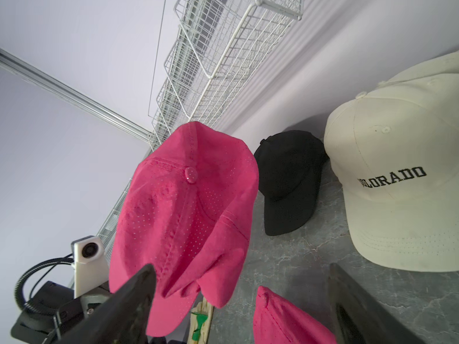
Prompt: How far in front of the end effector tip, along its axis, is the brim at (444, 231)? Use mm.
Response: The forward distance from the fingertips along the gripper's pointing direction to the brim at (444, 231) is 96mm.

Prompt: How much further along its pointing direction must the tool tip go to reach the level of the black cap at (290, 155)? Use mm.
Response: In the gripper's forward direction, the gap from the tips to the black cap at (290, 155) measures 320mm.

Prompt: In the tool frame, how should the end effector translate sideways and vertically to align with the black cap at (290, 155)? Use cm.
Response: The sideways and vertical offset from the gripper's axis to the black cap at (290, 155) is 10.7cm right and 7.9cm down.

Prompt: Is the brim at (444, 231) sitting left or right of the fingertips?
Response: With respect to the fingers, the brim at (444, 231) is located on the right.

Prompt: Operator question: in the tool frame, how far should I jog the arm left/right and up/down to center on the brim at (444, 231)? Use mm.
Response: The in-plane displacement from the gripper axis to the brim at (444, 231) amounts to 219mm right and 64mm down.

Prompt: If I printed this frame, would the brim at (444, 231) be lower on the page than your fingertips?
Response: No.

